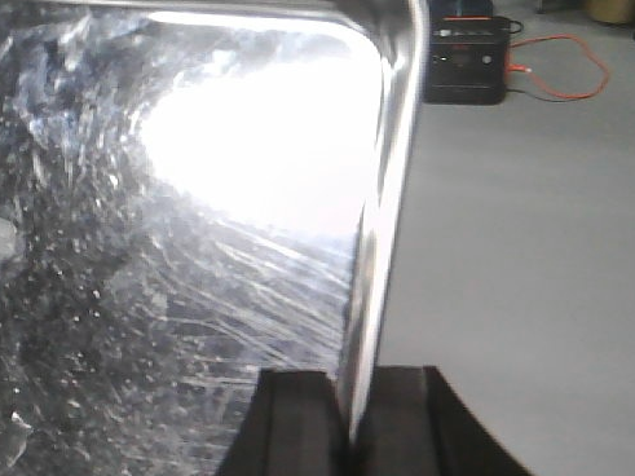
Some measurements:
how much further is the point at (512,229) than the point at (67,445) from the cam
Report lengths in mm. Tell me briefly.
Just about 1429 millimeters.
how much further is the point at (173,171) than the point at (348,406) from the cam
Report lengths in mm. Tell me briefly.
Just about 58 millimeters.
how much further is the point at (226,87) than the point at (450,454) from the cam
Report lengths in mm. Tell me briefly.
Just about 82 millimeters.
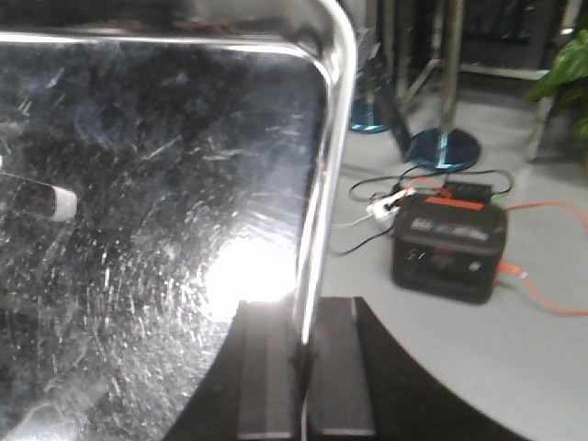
how much further is the point at (572,349) than the point at (280,169) from the cam
Report lengths in mm. Tell me briefly.
Just about 888 millimeters.
how much further is the point at (528,223) than the point at (106,423) from the cam
Report lengths in mm. Tell me briefly.
Just about 1411 millimeters.
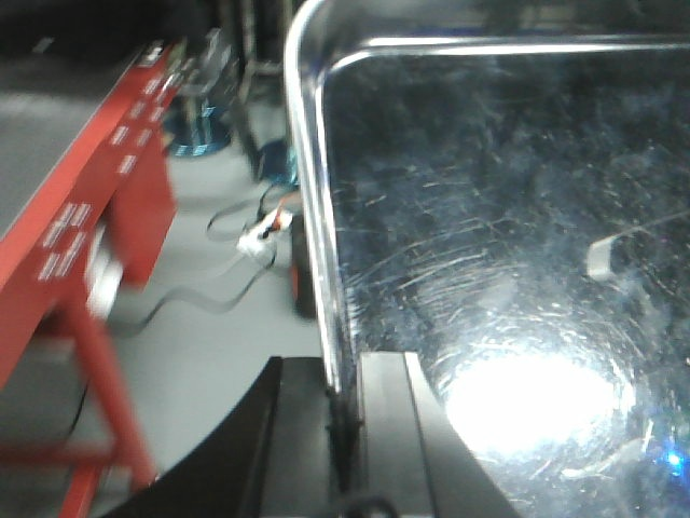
how much further is the point at (155,406) than the point at (567,202) from the cam
Report lengths in mm. Tell me briefly.
Just about 1169 millimeters.
